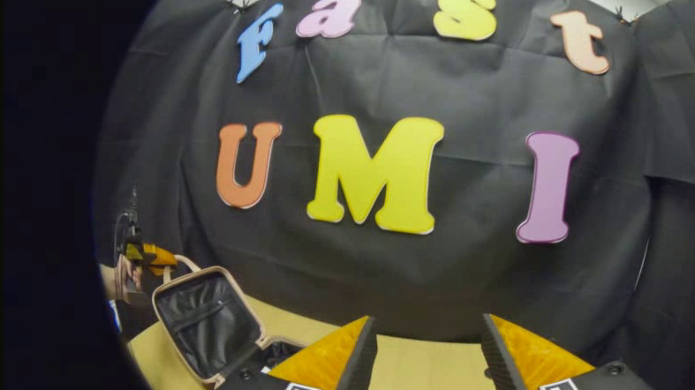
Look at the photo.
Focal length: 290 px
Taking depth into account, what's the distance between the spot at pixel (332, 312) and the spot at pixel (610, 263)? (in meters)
0.885 meters.
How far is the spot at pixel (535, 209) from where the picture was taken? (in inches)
23.8 inches.
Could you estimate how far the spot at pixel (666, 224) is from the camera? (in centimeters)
47.0 centimeters.
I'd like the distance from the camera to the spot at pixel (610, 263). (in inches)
21.8 inches.
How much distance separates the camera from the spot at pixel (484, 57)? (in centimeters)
67.1 centimeters.
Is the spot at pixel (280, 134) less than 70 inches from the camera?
Yes.
